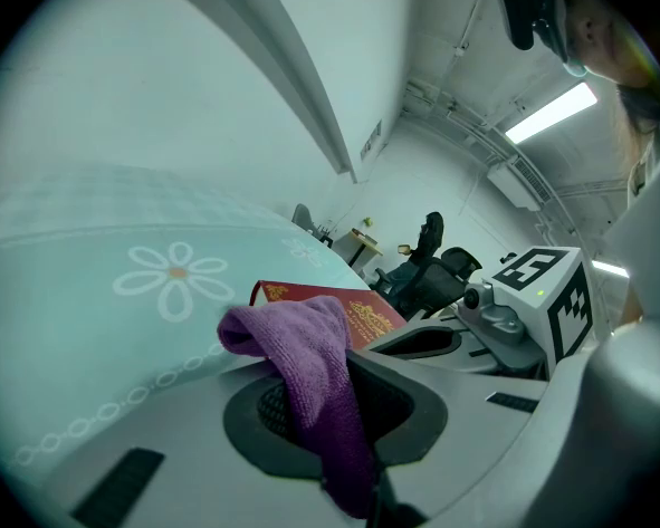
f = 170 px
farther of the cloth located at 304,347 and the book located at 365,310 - The book
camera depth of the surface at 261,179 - 97.6 centimeters
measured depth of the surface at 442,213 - 246.2 centimeters
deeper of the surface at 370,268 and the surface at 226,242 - The surface at 370,268
